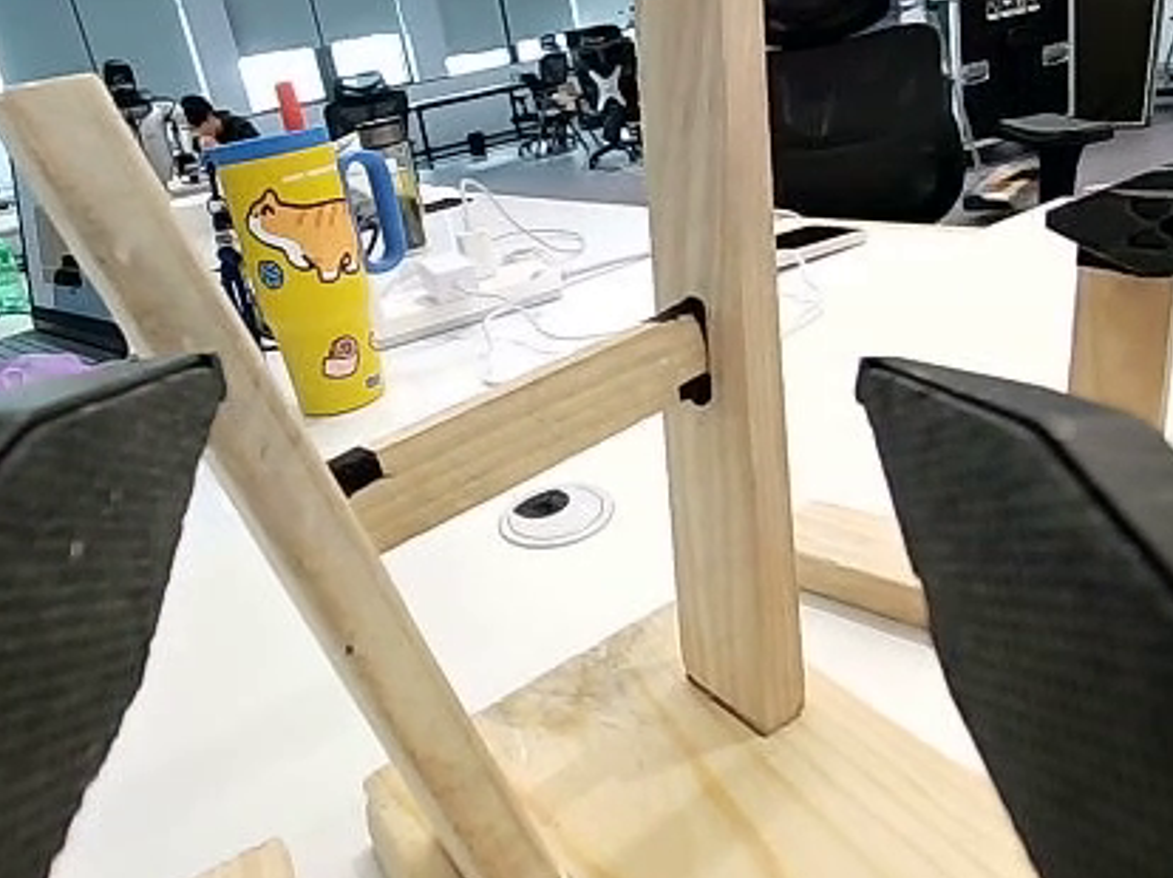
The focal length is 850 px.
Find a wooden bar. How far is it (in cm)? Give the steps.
Pixel: (66, 134)
Edge pixels: (241, 514), (324, 464)
Size in the image = √((324 − 241)² + (514 − 464)²) = 97 px
Actual size ≈ 1.9 cm
Depth = focal length × actual size ÷ size in the image = 850 × 1.9 ÷ 97 = 16.6 cm
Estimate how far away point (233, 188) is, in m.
0.594
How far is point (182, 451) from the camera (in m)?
0.087
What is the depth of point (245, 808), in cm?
28.7
